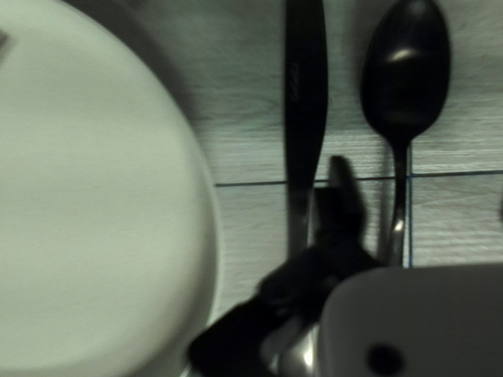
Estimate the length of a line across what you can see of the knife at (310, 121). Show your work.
True size ~ 2.1 cm
Edges: (284, 121), (325, 121)
Size in the image = 325 - 284 = 41 px
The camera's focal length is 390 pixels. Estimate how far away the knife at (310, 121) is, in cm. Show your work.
Distance = focal length * true size / size in the image = 390 * 2.1 / 41 = 20.0 cm
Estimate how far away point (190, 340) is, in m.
0.209
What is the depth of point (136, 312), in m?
0.223
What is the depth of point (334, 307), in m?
0.080
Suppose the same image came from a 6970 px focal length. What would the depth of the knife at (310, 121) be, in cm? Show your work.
Distance = focal length * true size / size in the image = 6970 * 2.1 / 41 = 357.0 cm
